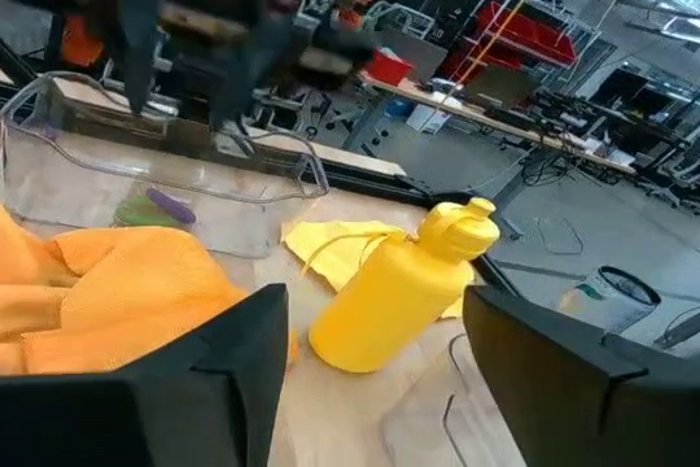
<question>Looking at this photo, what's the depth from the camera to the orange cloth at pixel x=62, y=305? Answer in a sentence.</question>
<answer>Relative to the camera, the orange cloth at pixel x=62, y=305 sits at a depth of 29.3 cm.</answer>
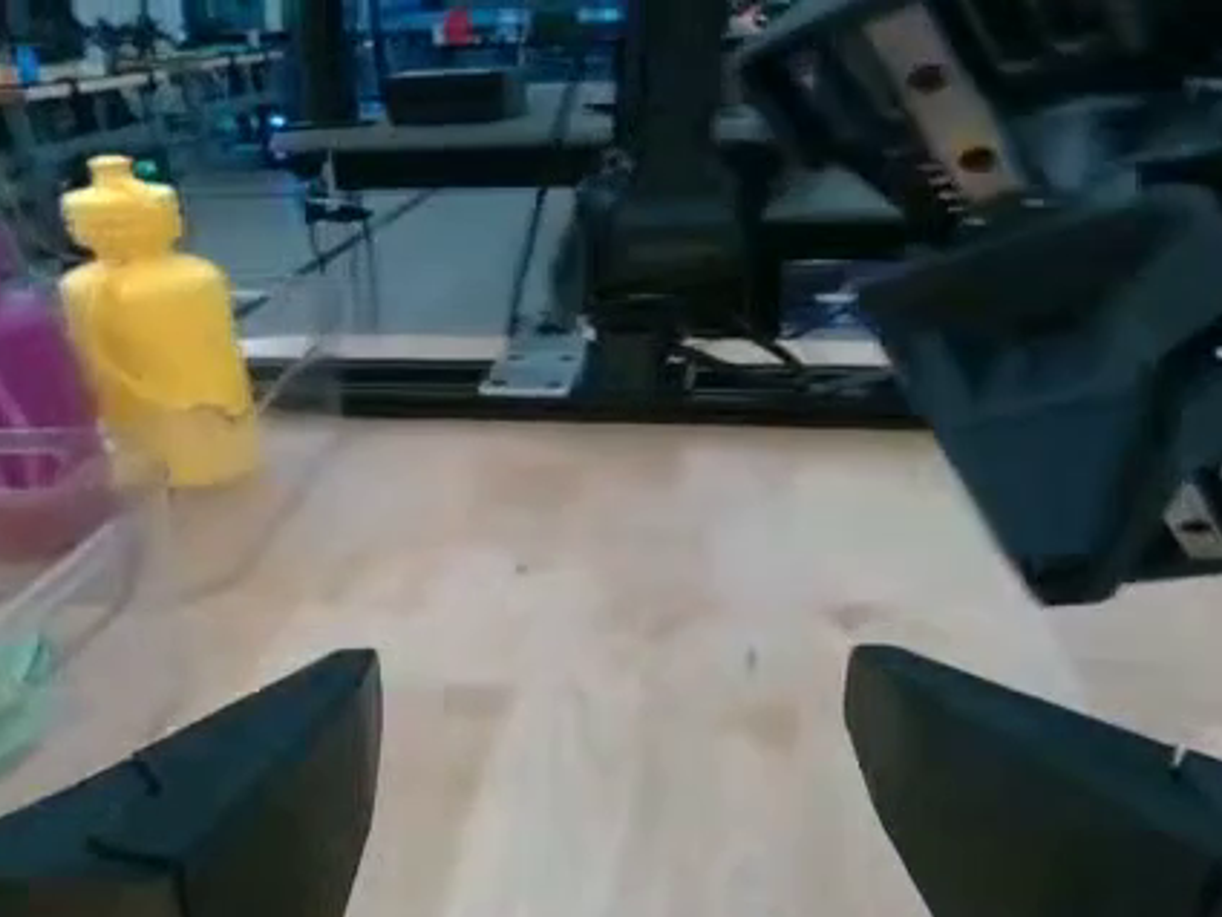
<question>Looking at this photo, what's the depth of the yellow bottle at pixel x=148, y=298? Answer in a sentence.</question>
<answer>Relative to the camera, the yellow bottle at pixel x=148, y=298 sits at a depth of 49.8 cm.</answer>
